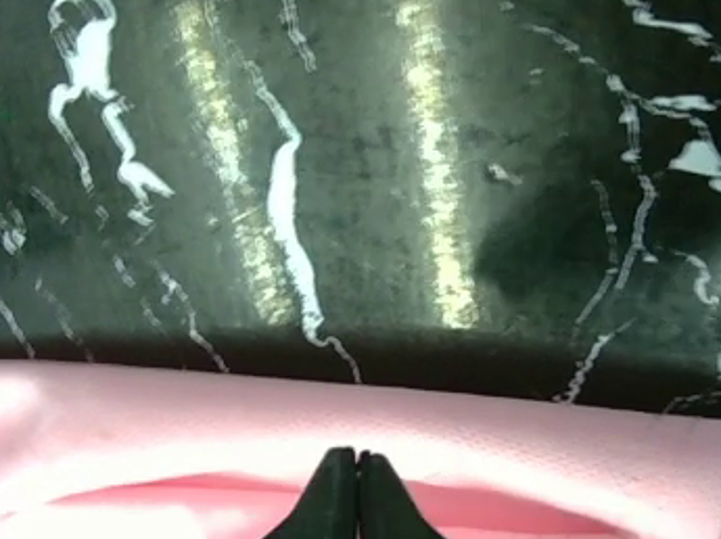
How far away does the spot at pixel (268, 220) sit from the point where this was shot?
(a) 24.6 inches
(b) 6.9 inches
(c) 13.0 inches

(b) 6.9 inches

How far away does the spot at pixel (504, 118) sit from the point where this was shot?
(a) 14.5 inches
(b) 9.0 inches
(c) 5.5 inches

(c) 5.5 inches

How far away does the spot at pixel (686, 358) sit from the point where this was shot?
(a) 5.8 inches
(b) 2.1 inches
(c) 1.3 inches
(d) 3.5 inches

(a) 5.8 inches

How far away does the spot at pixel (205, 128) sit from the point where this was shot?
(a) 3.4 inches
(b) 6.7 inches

(b) 6.7 inches

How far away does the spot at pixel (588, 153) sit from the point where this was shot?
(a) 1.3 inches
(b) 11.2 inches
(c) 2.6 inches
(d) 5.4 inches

(d) 5.4 inches

